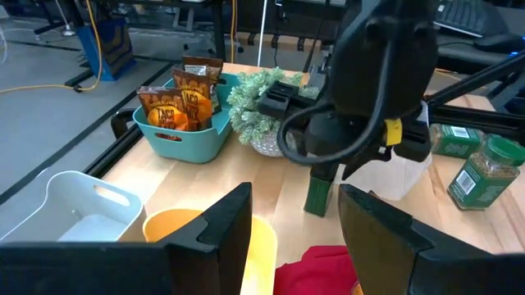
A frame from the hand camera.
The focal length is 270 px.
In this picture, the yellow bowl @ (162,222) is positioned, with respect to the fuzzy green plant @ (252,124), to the left.
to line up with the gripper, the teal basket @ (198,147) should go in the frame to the right.
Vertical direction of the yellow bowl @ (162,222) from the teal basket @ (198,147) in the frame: down
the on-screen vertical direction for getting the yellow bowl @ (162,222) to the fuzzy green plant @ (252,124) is up
